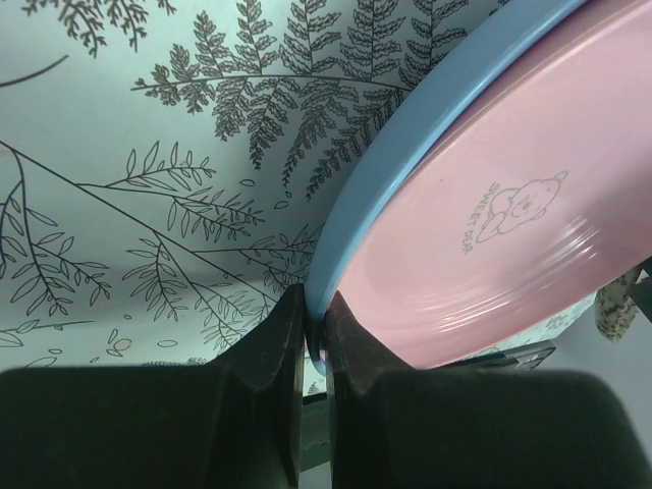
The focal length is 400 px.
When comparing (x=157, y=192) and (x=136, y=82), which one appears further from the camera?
(x=157, y=192)

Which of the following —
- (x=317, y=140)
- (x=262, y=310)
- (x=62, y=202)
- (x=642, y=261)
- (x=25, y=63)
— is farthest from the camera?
(x=642, y=261)

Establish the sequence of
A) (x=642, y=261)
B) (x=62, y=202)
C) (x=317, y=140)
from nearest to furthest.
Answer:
(x=62, y=202)
(x=317, y=140)
(x=642, y=261)

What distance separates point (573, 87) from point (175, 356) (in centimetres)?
16.6

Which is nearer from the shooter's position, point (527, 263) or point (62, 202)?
point (62, 202)

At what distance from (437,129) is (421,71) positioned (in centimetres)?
5.5

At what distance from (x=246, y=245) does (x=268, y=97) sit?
5.1 cm

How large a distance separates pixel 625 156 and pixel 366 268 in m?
0.122

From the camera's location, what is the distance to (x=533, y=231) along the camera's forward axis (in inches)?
7.45

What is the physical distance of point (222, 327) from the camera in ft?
0.523

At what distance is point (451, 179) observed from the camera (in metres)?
0.132

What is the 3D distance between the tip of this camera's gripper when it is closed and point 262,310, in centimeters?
2.9

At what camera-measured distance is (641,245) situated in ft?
0.666

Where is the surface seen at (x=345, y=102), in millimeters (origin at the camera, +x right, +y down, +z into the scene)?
(8, -43, 119)

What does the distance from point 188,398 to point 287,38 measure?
0.294 feet

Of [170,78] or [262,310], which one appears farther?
[262,310]

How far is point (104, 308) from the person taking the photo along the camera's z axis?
4.79 inches

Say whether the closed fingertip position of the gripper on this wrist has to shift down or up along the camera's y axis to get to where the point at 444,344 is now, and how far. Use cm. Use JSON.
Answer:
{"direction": "down", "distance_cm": 3.6}

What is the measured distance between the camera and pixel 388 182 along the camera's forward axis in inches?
3.48

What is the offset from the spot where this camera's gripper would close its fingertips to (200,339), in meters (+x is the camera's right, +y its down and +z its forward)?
(-0.045, 0.018, 0.008)

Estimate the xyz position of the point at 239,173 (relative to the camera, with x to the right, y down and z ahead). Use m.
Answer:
(-0.023, -0.022, 0.116)

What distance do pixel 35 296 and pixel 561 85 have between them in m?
0.162

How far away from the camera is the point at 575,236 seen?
20.4 cm

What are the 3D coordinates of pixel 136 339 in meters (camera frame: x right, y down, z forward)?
(-0.063, 0.032, 0.138)

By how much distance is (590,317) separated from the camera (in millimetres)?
698

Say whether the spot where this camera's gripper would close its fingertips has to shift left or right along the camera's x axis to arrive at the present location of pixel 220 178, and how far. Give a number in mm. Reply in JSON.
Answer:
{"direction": "left", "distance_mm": 26}

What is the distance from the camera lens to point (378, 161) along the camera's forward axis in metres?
0.093
